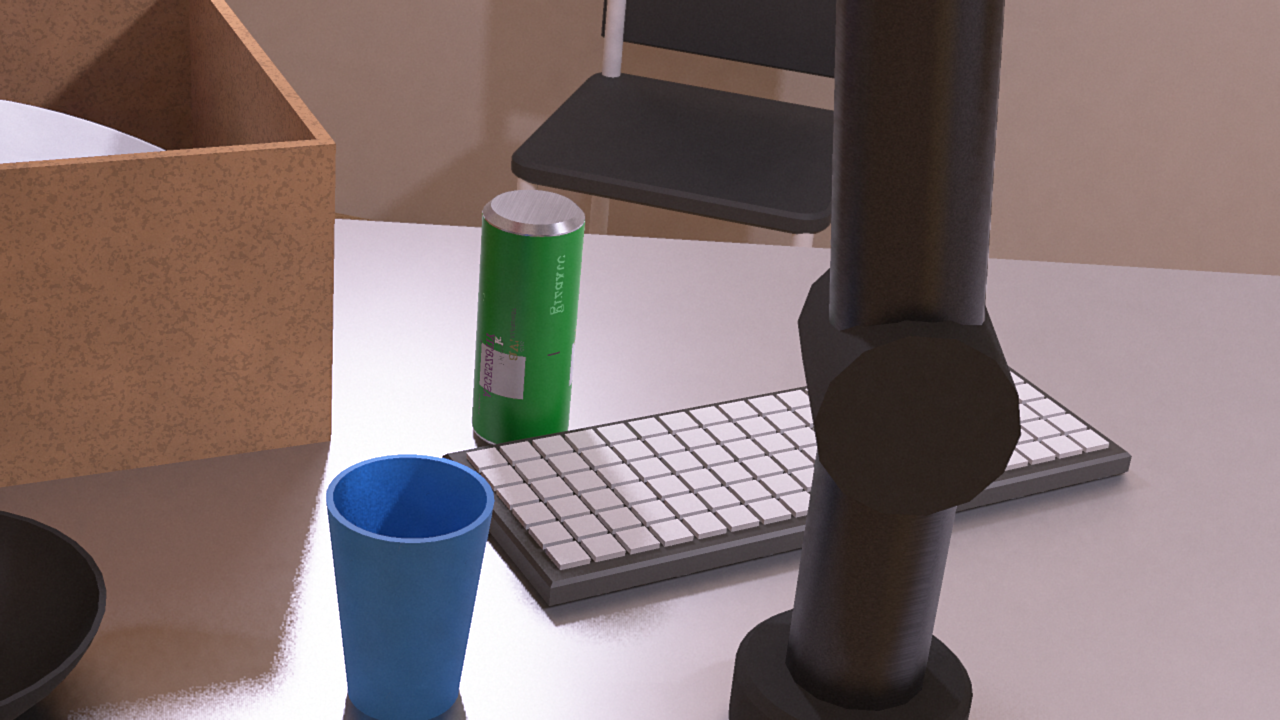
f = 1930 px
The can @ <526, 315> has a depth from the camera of 39.3 inches.
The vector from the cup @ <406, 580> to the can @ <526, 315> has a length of 9.6 inches.
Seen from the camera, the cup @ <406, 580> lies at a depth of 31.0 inches.
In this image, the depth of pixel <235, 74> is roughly 43.5 inches.
